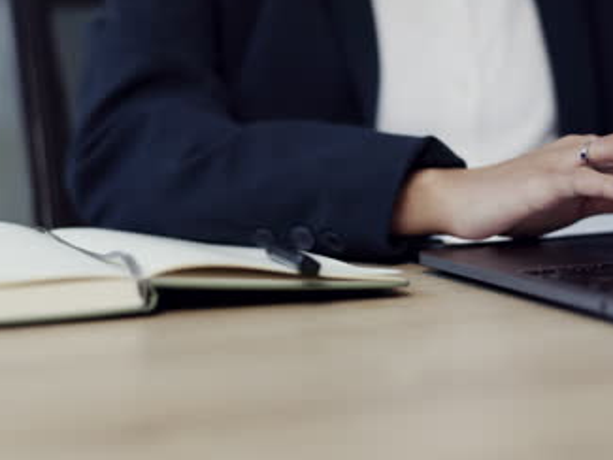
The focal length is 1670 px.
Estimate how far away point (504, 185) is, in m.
1.272
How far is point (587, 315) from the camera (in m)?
1.042
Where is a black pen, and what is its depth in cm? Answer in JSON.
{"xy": [285, 255], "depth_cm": 113.6}
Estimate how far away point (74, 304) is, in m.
1.051
